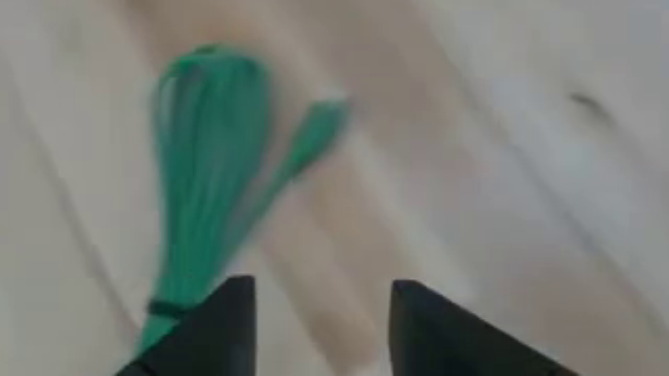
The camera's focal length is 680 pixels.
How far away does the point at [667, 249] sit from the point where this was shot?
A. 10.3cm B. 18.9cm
B
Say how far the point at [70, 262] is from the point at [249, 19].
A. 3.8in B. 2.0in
A
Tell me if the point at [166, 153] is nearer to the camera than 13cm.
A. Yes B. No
B
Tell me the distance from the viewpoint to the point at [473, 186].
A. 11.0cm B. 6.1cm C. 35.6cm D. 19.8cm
D
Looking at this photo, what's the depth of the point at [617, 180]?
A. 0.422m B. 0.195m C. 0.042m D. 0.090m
B
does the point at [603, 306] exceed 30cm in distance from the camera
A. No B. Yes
A
